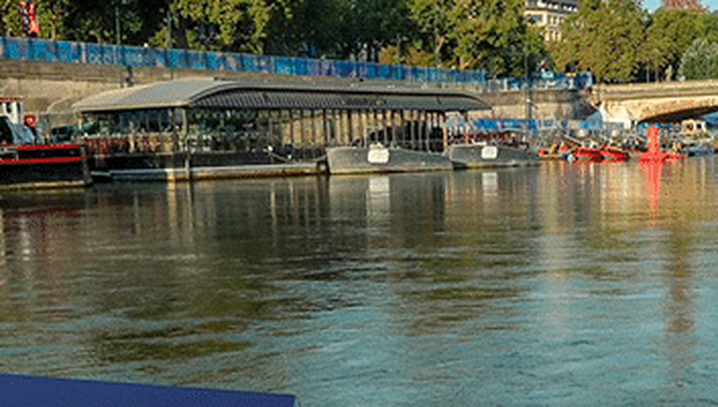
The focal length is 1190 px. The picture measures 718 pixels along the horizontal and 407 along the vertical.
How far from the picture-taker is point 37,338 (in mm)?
13019

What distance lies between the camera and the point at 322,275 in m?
18.8

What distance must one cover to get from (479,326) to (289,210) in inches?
894

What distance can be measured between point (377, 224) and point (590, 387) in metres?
19.4

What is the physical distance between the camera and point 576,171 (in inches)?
2555

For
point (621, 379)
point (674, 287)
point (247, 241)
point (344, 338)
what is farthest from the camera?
point (247, 241)

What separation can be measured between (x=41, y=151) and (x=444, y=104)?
109 ft

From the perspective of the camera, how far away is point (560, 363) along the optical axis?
1138 cm

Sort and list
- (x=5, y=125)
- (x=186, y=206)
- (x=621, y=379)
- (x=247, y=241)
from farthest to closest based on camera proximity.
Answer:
(x=5, y=125) > (x=186, y=206) > (x=247, y=241) > (x=621, y=379)

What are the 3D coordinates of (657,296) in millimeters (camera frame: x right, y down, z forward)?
(3911, 1218, 15845)

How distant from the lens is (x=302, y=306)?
15346 mm

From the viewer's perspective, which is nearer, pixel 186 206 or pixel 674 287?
pixel 674 287

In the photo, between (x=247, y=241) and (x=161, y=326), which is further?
(x=247, y=241)

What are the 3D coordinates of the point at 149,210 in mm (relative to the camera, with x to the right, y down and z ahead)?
(-6562, 222, 36818)

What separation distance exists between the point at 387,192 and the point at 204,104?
54.9 ft

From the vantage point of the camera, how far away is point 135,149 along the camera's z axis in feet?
195

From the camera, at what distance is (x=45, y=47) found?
64.3 meters

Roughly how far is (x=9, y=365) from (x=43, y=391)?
5.36m

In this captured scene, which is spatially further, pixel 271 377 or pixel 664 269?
pixel 664 269

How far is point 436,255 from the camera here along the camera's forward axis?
2181cm

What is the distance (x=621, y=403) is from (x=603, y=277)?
8464 mm

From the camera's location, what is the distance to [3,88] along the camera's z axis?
203 ft

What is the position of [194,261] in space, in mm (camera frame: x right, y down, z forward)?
(-2979, 1047, 21277)
